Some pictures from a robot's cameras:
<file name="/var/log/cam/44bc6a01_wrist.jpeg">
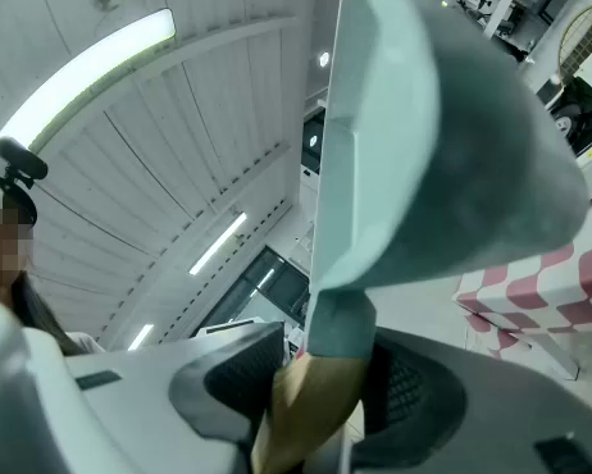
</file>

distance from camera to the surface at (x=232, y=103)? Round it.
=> Approximately 1.8 m.
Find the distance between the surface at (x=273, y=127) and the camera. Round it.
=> Roughly 2.6 m from the viewpoint.
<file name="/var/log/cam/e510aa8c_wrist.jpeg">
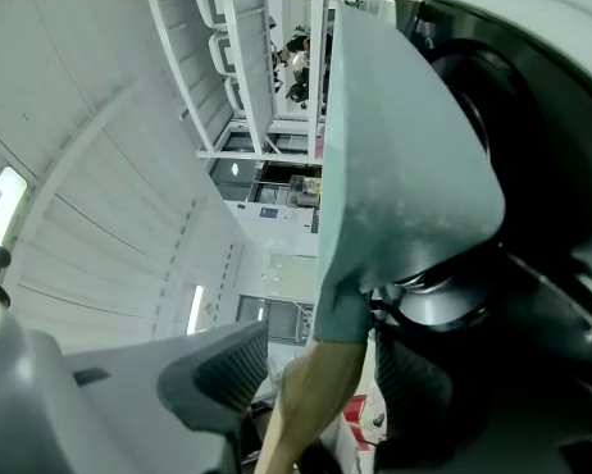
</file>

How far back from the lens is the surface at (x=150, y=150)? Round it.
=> Maybe 1.8 m.
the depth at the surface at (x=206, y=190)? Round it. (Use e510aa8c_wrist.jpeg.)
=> I'd estimate 3.0 m.
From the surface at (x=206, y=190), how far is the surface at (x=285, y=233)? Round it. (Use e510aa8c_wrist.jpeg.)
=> Just about 2.0 m.
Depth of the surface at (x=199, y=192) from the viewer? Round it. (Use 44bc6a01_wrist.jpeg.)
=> 2.3 m, roughly.
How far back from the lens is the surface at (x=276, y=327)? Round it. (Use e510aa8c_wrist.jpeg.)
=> It's roughly 4.1 m from the lens.
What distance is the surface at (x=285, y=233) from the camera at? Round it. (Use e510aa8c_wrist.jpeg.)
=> Depth: 4.4 m.
